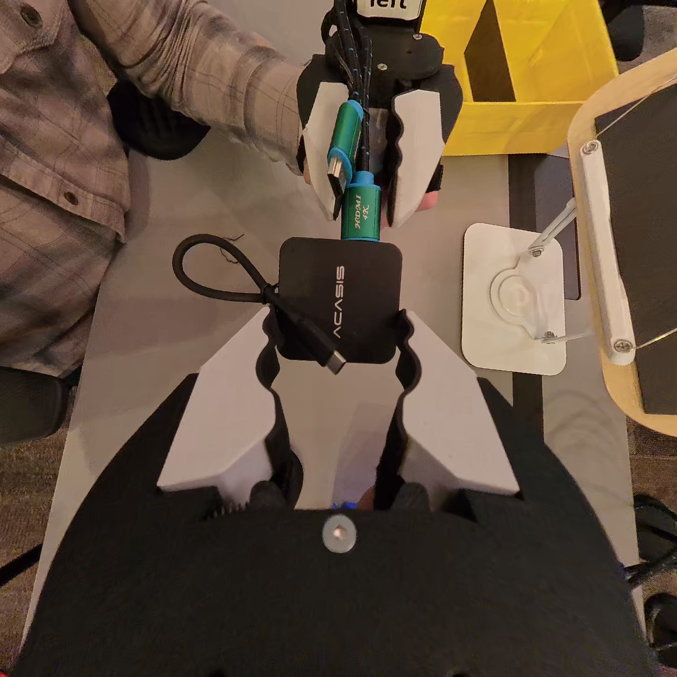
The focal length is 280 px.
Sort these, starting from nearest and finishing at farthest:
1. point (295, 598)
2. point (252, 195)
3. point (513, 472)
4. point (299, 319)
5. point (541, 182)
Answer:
point (295, 598), point (513, 472), point (299, 319), point (252, 195), point (541, 182)

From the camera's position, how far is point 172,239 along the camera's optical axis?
384 millimetres

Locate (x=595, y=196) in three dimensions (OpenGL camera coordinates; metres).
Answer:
(0.237, 0.131, -0.262)

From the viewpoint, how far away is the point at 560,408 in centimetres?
41.9

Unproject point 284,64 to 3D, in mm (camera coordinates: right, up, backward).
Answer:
(-53, 270, -280)

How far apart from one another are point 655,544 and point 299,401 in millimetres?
1715

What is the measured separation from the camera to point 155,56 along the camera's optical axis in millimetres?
324

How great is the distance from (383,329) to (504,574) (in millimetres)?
107

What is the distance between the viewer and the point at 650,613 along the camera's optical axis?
43.47 inches

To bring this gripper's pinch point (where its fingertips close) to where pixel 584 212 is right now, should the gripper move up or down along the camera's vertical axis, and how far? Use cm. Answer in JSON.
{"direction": "up", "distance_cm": 10.8}

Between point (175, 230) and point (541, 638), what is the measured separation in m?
0.468

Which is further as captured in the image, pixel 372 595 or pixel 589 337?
pixel 589 337

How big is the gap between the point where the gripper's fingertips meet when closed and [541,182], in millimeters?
531

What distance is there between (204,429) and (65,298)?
39.9cm

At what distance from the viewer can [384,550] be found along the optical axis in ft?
0.156

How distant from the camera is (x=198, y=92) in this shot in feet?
1.086

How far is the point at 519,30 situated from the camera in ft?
1.510

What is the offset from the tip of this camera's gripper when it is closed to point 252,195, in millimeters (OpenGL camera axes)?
(-124, 191, -256)

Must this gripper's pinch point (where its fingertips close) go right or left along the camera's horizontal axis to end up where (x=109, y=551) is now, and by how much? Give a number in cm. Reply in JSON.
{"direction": "left", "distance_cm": 4.1}

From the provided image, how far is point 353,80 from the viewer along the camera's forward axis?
0.471ft

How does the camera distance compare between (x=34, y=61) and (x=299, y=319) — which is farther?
(x=34, y=61)

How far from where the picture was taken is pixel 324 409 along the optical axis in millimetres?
377

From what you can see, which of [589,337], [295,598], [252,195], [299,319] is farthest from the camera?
[589,337]

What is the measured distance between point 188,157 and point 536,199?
54.7 cm

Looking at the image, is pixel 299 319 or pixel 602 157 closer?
pixel 299 319

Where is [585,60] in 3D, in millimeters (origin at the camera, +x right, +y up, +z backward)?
(369, 414, -423)

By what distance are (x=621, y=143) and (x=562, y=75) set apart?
31.8 centimetres
